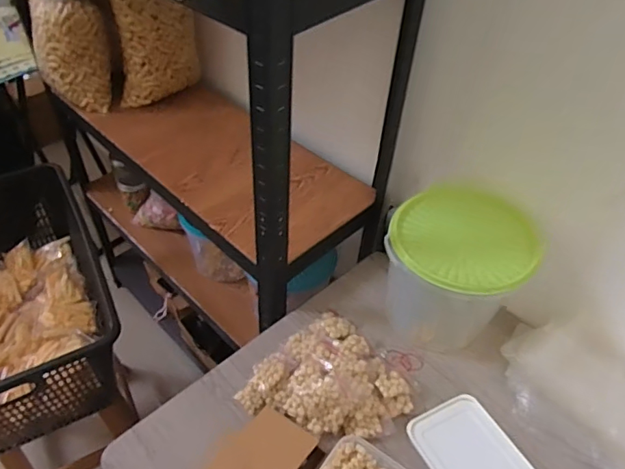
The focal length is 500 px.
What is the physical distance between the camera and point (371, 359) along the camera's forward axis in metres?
0.82

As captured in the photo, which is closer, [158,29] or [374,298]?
[374,298]

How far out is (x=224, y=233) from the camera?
91.4 cm

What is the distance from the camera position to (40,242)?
119.7 centimetres

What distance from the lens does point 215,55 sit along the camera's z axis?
1214 millimetres

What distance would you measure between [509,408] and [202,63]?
999 millimetres

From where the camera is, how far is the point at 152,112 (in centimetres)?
121.2

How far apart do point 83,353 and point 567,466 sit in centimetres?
76.6

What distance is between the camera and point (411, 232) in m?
0.79

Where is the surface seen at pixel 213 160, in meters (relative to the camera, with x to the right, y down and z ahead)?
(-0.219, -0.162, 1.075)

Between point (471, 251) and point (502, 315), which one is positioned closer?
point (471, 251)

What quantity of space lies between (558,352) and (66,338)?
0.91 meters

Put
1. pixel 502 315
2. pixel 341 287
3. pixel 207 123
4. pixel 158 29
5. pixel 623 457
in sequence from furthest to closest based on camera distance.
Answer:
pixel 207 123, pixel 158 29, pixel 341 287, pixel 502 315, pixel 623 457

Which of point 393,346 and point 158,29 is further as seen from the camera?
point 158,29

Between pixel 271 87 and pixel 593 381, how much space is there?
2.041ft

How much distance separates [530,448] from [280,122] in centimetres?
58.9

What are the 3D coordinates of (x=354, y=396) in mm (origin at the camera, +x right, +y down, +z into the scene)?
(59, 238, 742)

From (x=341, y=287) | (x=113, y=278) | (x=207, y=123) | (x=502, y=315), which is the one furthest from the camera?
(x=113, y=278)

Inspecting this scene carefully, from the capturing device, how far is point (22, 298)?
3.662 feet

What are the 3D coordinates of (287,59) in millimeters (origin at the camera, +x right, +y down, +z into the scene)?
(-32, -207, 594)

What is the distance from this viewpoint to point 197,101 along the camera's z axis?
1.26 metres

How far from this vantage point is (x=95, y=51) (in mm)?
1101

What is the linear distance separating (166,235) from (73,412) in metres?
0.55
